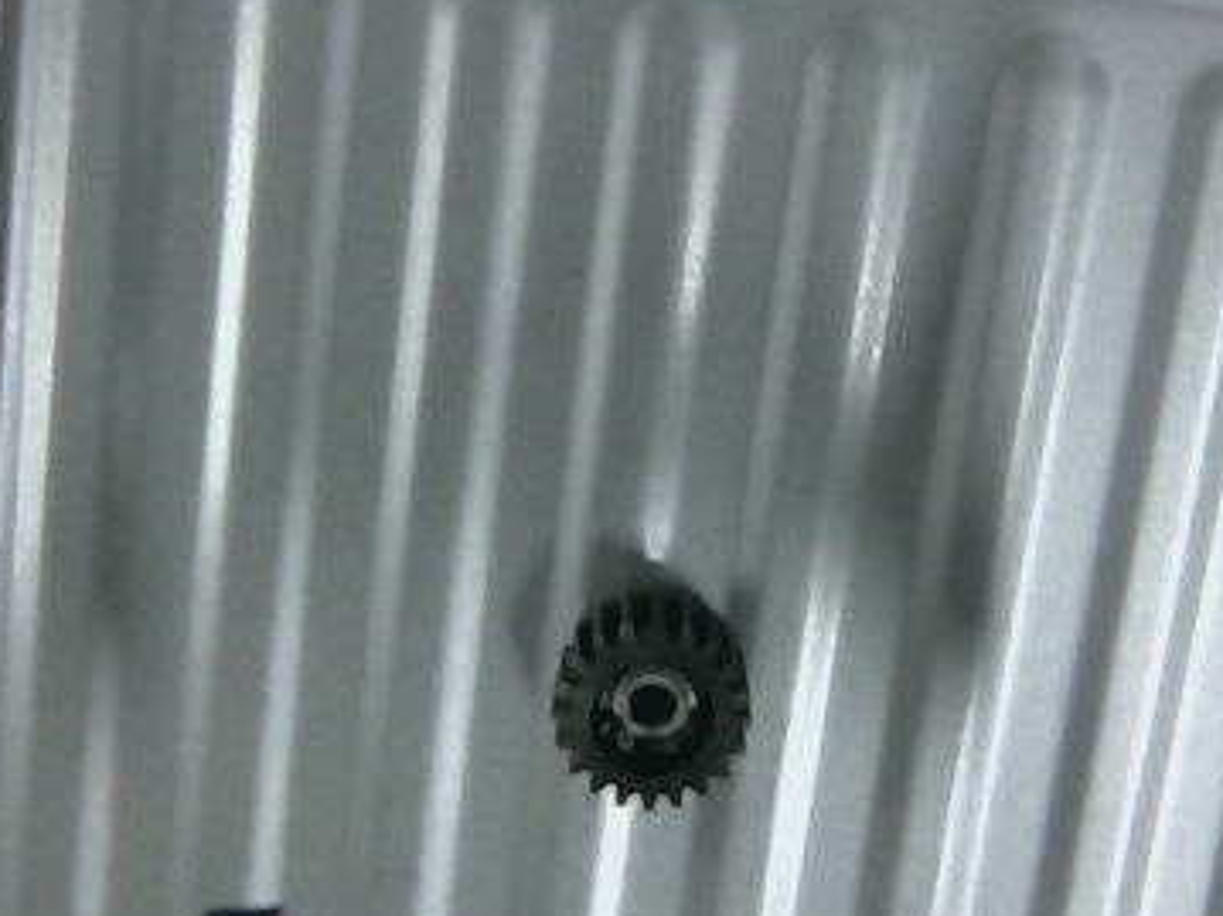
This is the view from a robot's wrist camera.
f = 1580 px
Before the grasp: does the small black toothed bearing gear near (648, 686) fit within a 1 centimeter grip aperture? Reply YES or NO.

NO

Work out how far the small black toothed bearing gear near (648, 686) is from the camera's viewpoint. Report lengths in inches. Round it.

roughly 7 inches

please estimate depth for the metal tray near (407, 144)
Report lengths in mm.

roughly 171 millimeters

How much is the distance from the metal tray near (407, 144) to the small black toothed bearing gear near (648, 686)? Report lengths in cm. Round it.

roughly 6 centimeters

